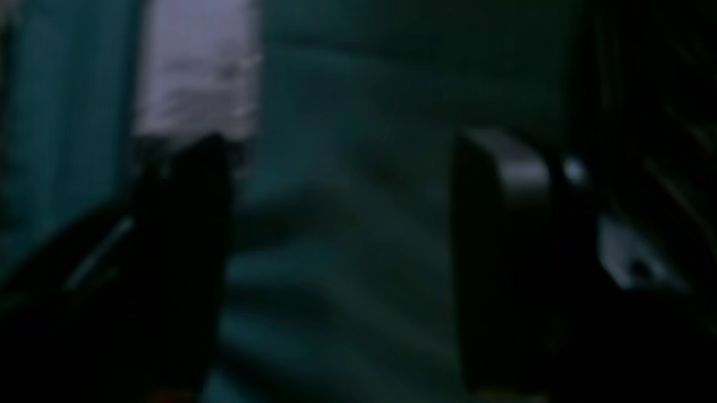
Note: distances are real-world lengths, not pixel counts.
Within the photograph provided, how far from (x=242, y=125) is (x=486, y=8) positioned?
15.6 cm

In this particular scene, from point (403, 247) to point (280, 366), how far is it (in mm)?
76

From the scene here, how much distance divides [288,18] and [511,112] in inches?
4.77

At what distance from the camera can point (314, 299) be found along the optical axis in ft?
0.853

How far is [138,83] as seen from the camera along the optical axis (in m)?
0.259

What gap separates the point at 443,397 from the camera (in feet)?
0.854

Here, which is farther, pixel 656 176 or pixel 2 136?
pixel 656 176

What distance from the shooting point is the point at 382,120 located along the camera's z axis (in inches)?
11.69

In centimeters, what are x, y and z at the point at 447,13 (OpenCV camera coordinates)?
(4.7, -9.9, 32.8)

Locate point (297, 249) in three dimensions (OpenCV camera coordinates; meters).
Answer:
(-0.026, 0.021, 0.266)

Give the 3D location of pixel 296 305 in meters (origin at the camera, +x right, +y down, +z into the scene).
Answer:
(-0.026, 0.044, 0.257)

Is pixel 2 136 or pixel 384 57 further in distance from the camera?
pixel 384 57

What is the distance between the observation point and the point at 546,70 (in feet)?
1.090

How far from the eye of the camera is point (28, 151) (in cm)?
23.6

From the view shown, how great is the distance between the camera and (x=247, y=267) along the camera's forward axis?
0.842 ft

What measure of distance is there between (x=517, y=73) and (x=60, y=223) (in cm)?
23.0

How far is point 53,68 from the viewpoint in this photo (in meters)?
0.253

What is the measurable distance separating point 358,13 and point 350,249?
0.124 metres

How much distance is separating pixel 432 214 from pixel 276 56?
10.5cm

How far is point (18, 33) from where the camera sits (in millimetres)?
251
